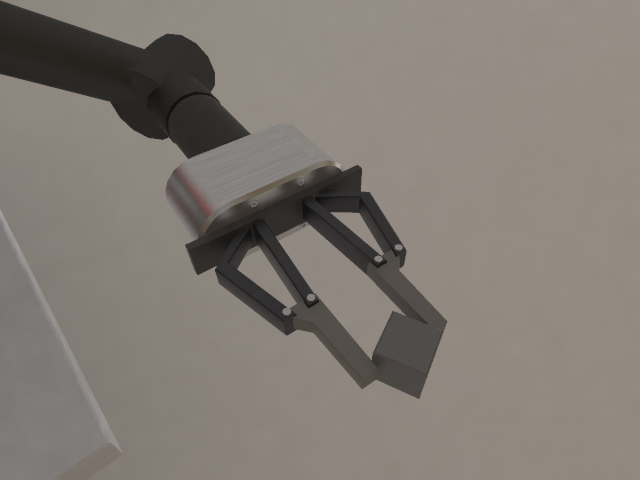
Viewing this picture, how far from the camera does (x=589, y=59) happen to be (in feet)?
7.125

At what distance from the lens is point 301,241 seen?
1408 millimetres

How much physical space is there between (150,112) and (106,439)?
26.8 cm

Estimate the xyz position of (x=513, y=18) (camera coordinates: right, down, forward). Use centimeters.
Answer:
(109.3, -125.1, 252.3)

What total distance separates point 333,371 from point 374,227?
2.934 ft

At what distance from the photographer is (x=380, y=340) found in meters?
0.214

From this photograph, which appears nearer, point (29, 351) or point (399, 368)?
point (399, 368)

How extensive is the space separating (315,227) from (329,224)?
1.9cm

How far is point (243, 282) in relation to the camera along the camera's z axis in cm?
24.6

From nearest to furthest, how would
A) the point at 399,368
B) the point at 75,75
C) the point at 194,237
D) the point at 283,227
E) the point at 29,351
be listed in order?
the point at 399,368, the point at 194,237, the point at 283,227, the point at 75,75, the point at 29,351

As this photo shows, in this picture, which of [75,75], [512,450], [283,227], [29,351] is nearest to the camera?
[283,227]

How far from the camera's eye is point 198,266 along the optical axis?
0.270 meters

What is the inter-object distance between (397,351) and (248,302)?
8.7cm

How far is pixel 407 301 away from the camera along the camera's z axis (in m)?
0.237

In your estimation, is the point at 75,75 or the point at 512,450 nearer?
the point at 75,75

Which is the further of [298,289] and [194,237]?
[194,237]

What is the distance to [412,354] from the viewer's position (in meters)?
0.209

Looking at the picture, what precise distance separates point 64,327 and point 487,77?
197.7 centimetres

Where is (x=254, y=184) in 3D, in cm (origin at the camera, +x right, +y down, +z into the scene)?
(-4.0, -3.4, 27.3)

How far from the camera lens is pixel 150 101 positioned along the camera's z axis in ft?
1.218

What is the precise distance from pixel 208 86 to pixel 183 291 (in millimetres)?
960

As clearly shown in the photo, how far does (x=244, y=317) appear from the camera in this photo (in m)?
1.223

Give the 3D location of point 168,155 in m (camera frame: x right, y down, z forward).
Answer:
(-0.588, -0.328, 1.734)
